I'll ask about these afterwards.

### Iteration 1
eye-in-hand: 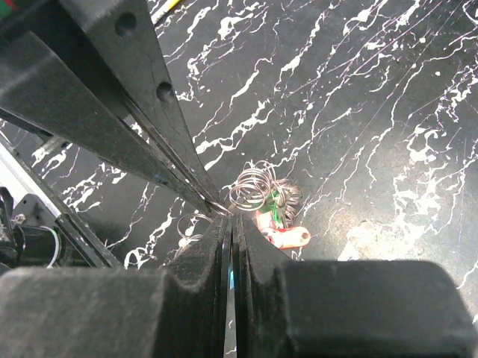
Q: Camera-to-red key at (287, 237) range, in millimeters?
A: Approximately 327 mm.
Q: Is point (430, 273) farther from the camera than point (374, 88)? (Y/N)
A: N

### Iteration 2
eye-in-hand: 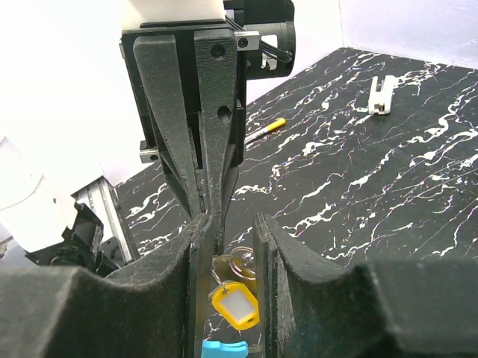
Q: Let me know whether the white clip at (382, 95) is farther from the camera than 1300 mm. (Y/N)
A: N
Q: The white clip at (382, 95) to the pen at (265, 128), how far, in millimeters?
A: Approximately 230 mm.
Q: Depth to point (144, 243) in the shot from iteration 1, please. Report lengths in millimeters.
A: Around 374 mm.
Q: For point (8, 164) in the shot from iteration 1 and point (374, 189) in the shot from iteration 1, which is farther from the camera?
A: Point (8, 164) in the shot from iteration 1 is further.
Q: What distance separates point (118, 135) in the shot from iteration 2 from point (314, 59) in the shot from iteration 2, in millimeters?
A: Best guess: 545 mm.
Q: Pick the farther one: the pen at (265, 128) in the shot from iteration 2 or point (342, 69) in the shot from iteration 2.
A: That would be point (342, 69) in the shot from iteration 2.
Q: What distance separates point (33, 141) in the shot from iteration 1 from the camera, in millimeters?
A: 480 mm or so.
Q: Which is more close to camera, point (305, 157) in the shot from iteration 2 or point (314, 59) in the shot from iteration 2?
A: The closer one is point (305, 157) in the shot from iteration 2.
